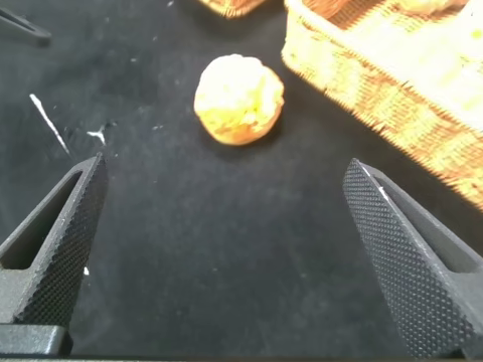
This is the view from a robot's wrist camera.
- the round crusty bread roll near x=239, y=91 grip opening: 77 millimetres
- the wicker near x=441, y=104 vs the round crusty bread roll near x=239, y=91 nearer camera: the wicker
